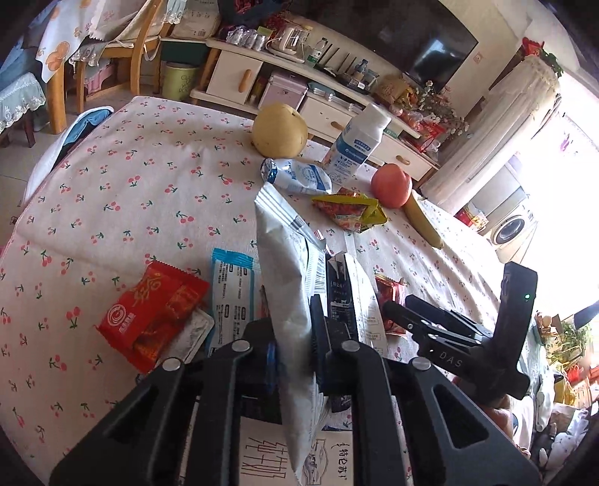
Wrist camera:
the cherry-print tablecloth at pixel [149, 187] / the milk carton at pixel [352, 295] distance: 22 centimeters
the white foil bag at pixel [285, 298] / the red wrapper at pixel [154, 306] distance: 9 centimeters
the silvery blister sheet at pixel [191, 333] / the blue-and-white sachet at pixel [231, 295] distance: 4 centimeters
